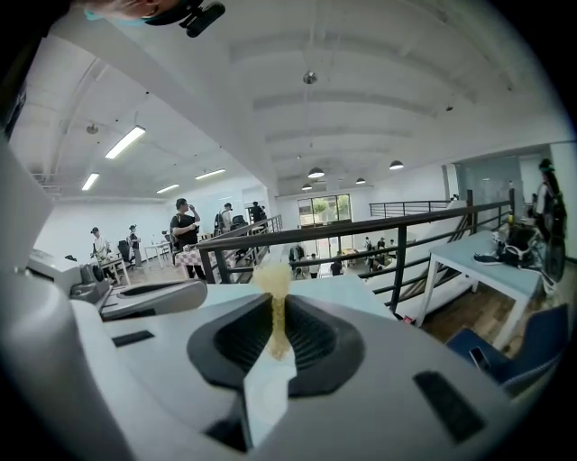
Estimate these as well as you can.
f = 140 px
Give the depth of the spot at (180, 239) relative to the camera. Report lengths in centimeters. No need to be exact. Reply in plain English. The distance between the lens and the spot at (180, 239) is 202 centimeters.
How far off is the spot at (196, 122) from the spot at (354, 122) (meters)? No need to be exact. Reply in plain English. The spot at (354, 122) and the spot at (196, 122) are 4.31 meters apart.
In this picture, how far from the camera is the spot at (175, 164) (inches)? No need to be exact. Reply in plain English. The distance from the camera to the spot at (175, 164) is 150 inches.
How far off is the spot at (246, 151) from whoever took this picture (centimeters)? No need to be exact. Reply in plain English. The spot at (246, 151) is at a depth of 208 centimeters.
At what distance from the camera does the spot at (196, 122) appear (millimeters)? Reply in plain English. The camera sees the spot at (196, 122) at a depth of 976 millimeters.
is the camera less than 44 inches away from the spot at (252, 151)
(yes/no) no
